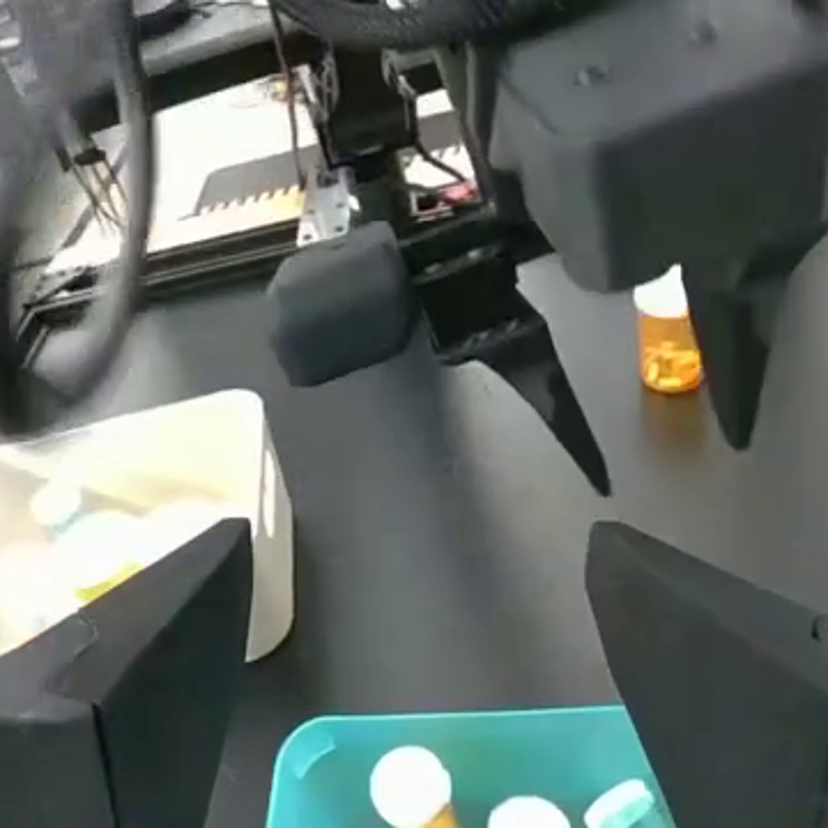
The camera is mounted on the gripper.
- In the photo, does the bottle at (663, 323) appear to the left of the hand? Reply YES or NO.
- NO
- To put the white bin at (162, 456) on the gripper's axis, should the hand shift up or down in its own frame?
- down
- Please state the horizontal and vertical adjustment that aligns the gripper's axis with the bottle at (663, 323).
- 17.0 centimeters to the right; 4.0 centimeters down
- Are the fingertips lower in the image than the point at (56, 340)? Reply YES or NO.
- YES
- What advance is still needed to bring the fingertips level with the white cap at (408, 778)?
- 11.7 centimeters
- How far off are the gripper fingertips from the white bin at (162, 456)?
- 37.6 centimeters
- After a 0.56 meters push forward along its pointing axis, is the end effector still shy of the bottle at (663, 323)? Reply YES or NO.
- NO
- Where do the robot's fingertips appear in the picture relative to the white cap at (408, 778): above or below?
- above
